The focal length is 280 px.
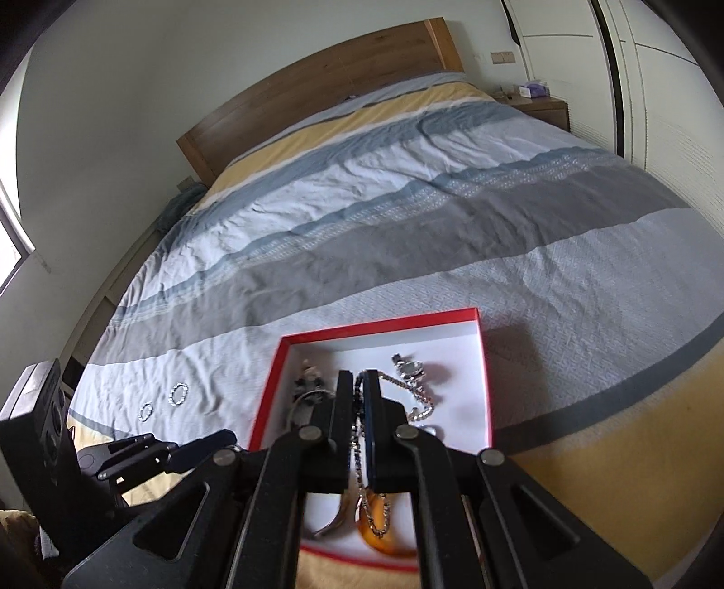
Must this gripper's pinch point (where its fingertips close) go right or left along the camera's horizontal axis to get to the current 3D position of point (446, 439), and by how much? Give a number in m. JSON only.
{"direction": "right", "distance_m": 0.069}

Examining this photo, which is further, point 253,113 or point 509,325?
point 253,113

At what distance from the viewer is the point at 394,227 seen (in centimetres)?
40.4

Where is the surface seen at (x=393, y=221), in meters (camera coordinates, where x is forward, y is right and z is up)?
(0.416, 0.056, 0.130)

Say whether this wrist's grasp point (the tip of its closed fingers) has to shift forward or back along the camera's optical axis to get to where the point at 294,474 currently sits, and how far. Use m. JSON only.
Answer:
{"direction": "back", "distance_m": 0.069}

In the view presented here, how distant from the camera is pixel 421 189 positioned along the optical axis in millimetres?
452

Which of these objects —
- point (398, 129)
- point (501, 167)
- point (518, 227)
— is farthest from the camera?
point (398, 129)

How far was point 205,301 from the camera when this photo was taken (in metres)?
0.505

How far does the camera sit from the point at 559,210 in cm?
28.9

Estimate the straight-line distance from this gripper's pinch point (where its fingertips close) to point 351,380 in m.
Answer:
0.016

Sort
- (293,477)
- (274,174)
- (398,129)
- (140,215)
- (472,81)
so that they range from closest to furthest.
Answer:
(293,477), (398,129), (274,174), (472,81), (140,215)

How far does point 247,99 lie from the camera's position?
1.243m

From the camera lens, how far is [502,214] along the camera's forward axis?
1.077 ft

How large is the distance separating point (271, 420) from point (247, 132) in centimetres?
175.6

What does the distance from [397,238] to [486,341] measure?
209 mm

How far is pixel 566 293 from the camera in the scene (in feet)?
0.722

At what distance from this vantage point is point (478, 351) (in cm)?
22.7

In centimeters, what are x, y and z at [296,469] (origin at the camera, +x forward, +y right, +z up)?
(6.2, -1.6, -4.2)

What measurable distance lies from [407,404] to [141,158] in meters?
2.394

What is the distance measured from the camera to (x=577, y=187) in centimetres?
30.1

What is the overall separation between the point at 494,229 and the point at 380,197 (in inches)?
9.48

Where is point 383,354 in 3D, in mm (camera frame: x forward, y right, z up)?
(270, 25, -48)

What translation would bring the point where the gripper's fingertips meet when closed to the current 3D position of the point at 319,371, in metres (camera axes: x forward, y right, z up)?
(0.156, -0.042, -0.033)

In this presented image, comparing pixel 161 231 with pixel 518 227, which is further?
pixel 161 231

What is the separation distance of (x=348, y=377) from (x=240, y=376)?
26.3 centimetres

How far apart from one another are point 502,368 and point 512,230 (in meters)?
0.187
